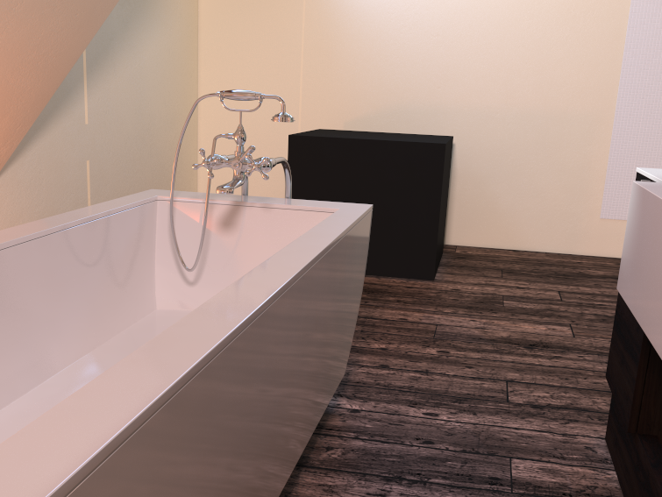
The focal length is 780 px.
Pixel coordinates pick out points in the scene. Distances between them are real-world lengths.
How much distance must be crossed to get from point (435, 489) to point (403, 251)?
7.74ft

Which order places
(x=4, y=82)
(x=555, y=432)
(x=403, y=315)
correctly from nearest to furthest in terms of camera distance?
1. (x=555, y=432)
2. (x=4, y=82)
3. (x=403, y=315)

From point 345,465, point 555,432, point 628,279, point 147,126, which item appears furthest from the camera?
point 147,126

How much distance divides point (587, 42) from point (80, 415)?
15.6 feet

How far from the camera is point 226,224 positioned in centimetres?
258

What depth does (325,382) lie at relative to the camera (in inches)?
86.5

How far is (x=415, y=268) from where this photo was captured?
14.3 feet

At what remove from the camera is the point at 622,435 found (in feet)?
7.09

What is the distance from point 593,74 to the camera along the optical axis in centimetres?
499

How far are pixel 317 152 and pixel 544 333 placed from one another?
63.9 inches

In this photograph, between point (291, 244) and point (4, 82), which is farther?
point (4, 82)

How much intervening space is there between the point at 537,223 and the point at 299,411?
12.3 ft

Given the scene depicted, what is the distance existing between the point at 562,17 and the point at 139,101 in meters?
2.70

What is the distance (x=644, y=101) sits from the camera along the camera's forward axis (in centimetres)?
496

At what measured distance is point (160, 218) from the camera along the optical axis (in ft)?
8.61

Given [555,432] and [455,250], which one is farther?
[455,250]

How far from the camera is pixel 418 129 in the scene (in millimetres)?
5284

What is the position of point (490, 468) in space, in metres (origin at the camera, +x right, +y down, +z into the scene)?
(0.46, 0.63, 2.20)

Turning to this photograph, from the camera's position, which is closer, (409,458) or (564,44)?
(409,458)

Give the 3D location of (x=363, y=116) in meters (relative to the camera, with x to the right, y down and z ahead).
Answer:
(0.22, -0.91, 5.34)

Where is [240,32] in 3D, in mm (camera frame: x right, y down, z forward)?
(-623, -1489, 5405)

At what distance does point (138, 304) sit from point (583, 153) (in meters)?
3.56

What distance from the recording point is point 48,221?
6.81 ft
